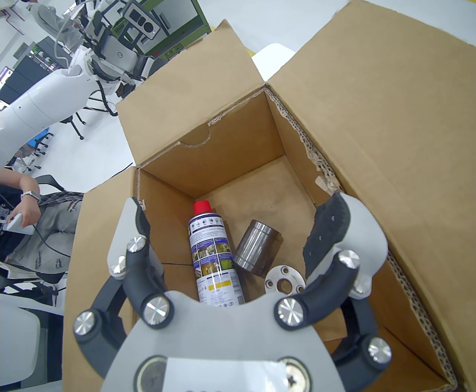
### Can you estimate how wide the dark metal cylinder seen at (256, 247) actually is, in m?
Around 0.062 metres.

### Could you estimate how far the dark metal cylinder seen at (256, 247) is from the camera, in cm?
Around 25.8 centimetres.

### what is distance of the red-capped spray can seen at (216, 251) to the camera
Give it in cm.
Around 26.7 centimetres.

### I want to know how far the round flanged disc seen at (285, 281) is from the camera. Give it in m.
Around 0.253 metres.

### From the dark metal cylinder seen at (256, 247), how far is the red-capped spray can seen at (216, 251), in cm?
Around 6.1 centimetres.

